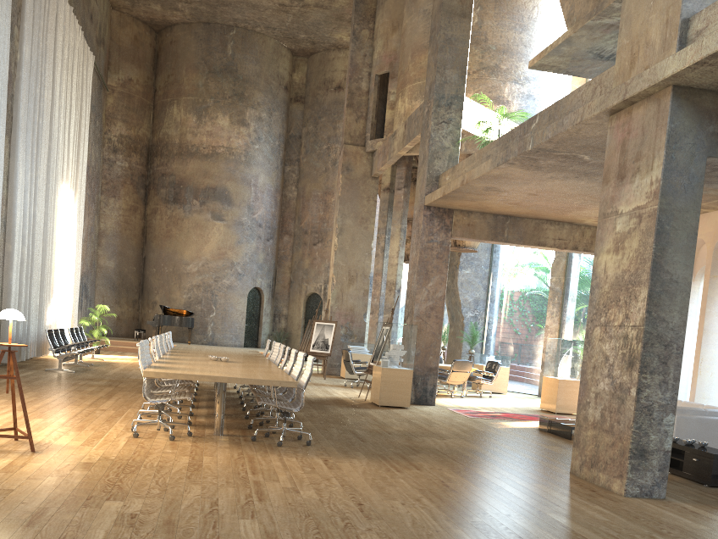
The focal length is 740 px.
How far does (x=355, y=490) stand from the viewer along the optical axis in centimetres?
617

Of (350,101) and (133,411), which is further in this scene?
(350,101)

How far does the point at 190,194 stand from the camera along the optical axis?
89.3 feet

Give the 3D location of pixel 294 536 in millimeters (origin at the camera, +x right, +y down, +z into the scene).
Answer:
(-422, 1718, 4635)

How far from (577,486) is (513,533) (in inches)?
90.8

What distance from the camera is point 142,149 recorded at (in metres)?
28.2

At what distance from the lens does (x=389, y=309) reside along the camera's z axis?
20.8 meters

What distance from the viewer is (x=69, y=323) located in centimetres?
2096

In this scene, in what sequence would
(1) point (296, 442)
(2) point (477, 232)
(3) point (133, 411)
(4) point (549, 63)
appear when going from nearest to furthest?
(1) point (296, 442) → (3) point (133, 411) → (4) point (549, 63) → (2) point (477, 232)

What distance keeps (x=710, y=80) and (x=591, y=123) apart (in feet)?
5.46

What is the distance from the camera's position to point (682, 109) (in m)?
7.21

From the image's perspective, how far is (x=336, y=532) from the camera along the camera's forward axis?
4800 mm

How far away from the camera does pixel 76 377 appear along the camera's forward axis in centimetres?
1400

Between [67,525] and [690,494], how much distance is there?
19.6 feet

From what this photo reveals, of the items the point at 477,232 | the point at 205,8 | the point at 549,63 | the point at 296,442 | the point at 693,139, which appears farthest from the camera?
the point at 205,8

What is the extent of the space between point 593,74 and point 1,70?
10.5 metres

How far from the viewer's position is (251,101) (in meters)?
27.9

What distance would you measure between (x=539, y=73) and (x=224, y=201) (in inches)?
506

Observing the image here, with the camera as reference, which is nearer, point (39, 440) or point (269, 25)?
point (39, 440)

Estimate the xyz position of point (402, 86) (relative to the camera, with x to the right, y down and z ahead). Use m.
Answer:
(1.08, -4.46, 19.44)

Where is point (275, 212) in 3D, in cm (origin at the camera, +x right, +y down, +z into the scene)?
(-317, -212, 2892)

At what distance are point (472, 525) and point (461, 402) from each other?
10.5 metres

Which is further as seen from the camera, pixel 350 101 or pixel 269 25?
pixel 269 25
